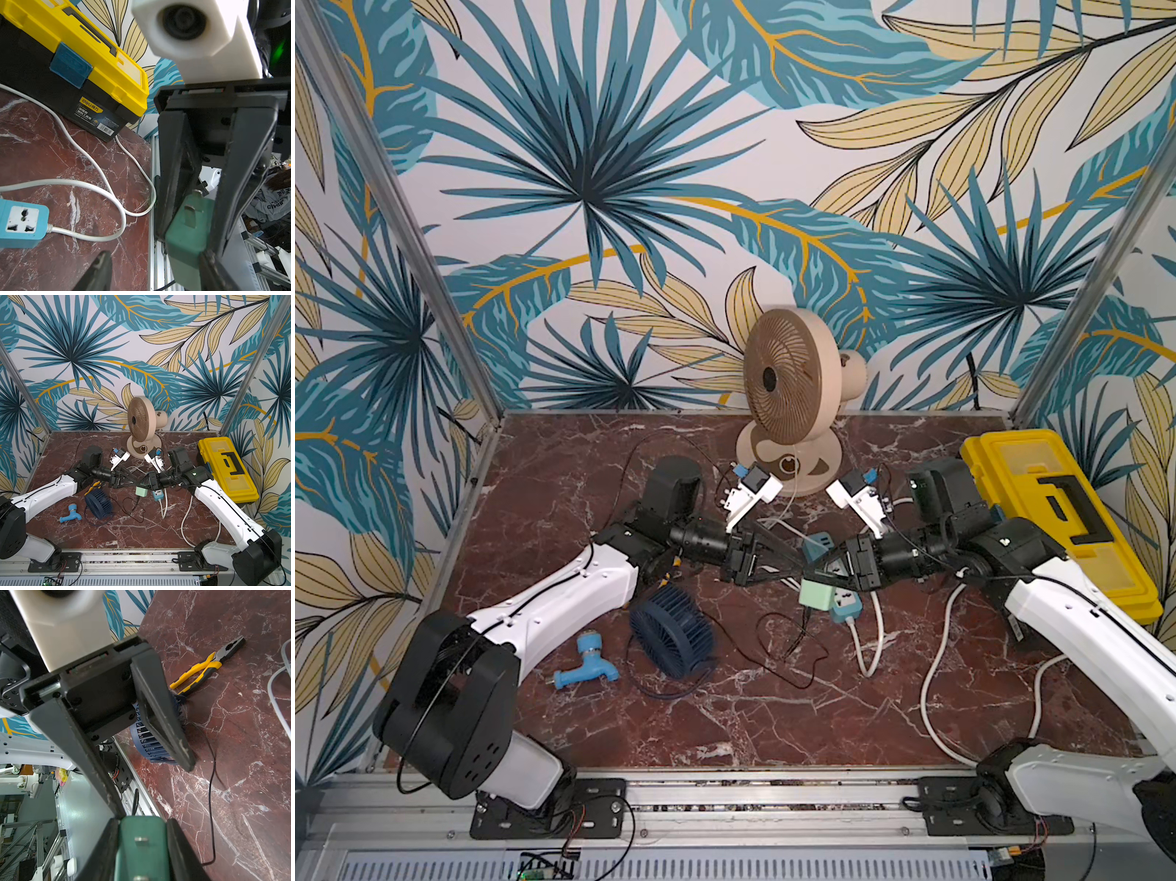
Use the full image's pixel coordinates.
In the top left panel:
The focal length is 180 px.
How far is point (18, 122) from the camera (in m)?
0.360
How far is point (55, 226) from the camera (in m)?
0.301
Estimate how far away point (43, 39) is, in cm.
32.5
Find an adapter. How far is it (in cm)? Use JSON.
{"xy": [187, 240], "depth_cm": 10.0}
